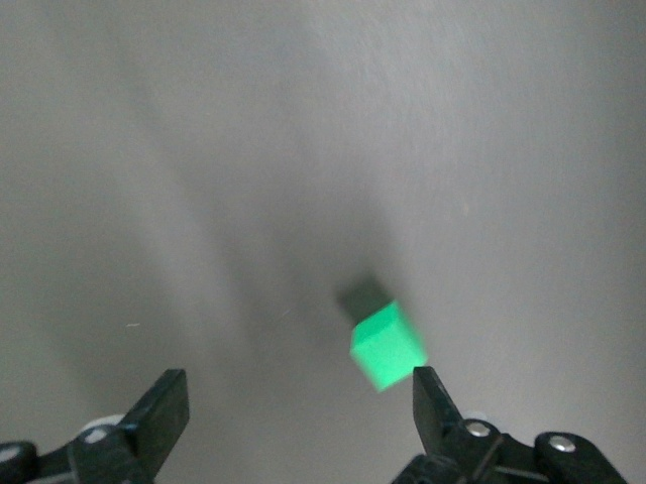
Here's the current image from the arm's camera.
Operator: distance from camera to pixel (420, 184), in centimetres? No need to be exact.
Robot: 26
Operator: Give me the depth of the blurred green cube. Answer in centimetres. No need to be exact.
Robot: 26
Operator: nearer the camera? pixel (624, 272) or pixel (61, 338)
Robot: pixel (624, 272)
